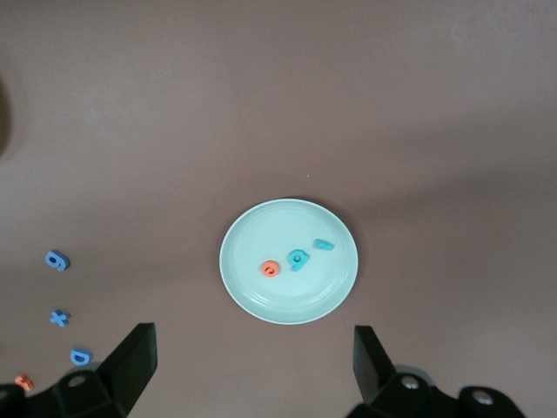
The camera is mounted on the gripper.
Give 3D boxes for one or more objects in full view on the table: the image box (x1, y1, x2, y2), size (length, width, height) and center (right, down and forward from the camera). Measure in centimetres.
- light turquoise plate: [219, 199, 358, 325], [19.4, 18.9, 2.0], [1.5, 8.0, 50.0] cm

